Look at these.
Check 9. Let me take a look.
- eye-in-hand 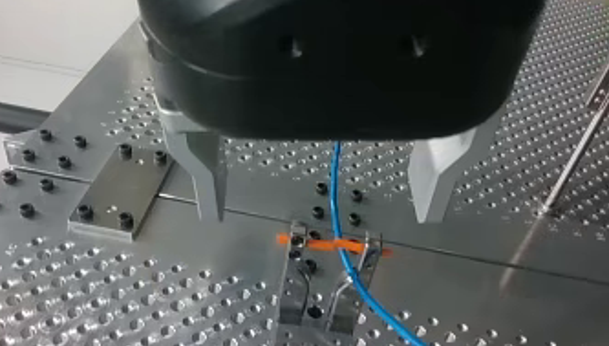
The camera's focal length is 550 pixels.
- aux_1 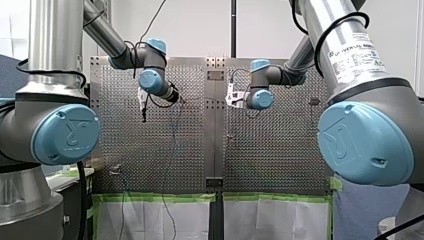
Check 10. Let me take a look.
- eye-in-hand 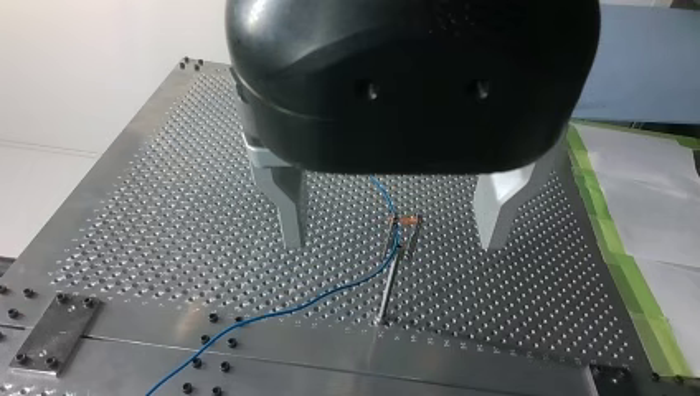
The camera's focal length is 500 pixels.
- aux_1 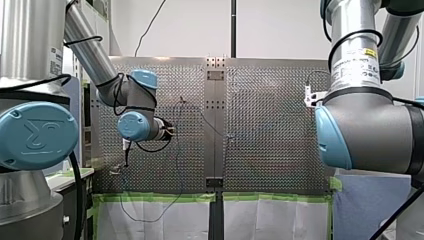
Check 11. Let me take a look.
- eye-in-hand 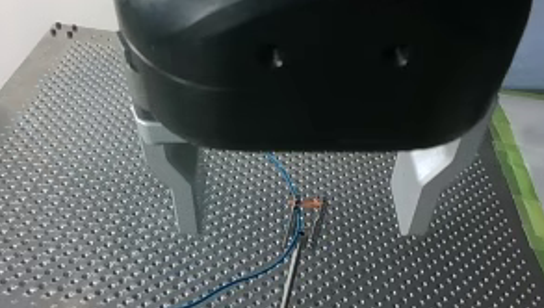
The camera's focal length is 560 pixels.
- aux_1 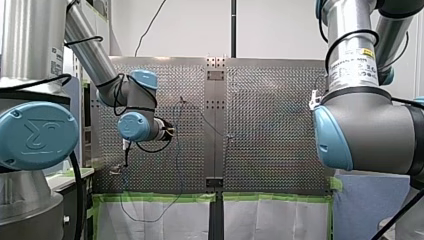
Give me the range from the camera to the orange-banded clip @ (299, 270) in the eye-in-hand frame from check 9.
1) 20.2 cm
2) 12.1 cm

1

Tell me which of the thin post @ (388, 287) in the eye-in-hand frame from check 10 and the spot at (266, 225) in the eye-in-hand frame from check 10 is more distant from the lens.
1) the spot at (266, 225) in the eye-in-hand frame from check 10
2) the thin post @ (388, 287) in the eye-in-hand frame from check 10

1

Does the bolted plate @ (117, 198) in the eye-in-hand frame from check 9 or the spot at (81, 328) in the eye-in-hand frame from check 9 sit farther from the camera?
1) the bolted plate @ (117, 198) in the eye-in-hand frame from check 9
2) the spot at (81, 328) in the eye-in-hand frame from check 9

1

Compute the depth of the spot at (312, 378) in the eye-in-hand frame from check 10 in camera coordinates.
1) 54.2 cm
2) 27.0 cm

1

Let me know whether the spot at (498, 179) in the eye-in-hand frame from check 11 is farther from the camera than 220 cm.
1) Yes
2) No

2

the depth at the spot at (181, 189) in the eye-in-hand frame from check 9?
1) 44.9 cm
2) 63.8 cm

1

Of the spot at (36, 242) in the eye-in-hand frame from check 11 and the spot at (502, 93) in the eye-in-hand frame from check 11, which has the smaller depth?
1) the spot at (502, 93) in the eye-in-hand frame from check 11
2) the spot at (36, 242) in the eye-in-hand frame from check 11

2

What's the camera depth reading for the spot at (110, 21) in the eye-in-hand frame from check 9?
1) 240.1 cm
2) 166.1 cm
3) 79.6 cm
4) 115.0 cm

2

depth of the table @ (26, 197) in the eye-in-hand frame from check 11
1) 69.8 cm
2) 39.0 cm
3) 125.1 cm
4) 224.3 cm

1

